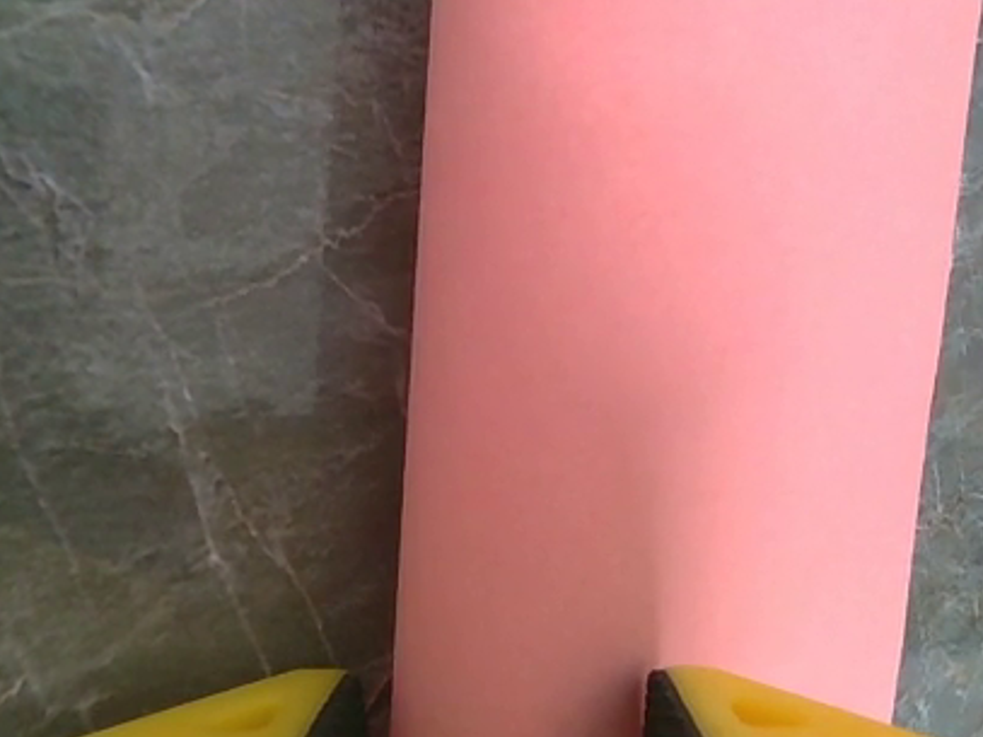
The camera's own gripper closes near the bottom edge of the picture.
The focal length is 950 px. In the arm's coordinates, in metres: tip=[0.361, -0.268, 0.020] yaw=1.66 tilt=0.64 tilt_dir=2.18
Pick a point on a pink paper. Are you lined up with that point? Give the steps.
Pink paper: at (706, 35)
Where the gripper would land, going straight down: (500, 709)
Gap right in the picture ≈ 0.023 m
Gap up in the picture ≈ 0.065 m
Picture right, in the arm's axes = (cos(yaw), sin(yaw)) = (cos(1.66), sin(1.66)) = (-0.089, 0.996)
Picture up, in the arm's axes = (-sin(yaw), cos(yaw)) = (-0.996, -0.089)
Move = gap right × picture right + gap up × picture up = 0.023 × (-0.089, 0.996) + 0.065 × (-0.996, -0.089) = (-0.067, 0.017) m
Goal = tip + move = (0.361, -0.268) + (-0.067, 0.017) = (0.294, -0.251) m
Distance to move = √((-0.067)² + 0.017²) = 0.069 m
Lined up (within 0.02 m)? 0.069 ≥ 0.02, so no
